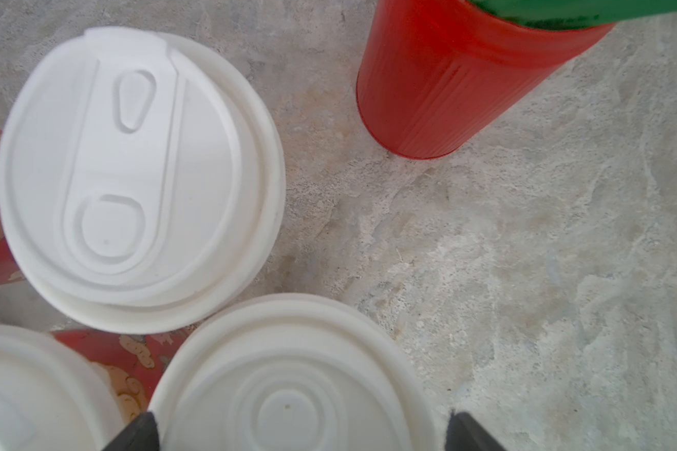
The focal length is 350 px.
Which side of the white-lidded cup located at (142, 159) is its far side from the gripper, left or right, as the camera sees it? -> left
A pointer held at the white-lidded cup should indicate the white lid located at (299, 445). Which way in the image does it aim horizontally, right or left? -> right
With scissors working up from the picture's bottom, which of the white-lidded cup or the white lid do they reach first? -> the white lid
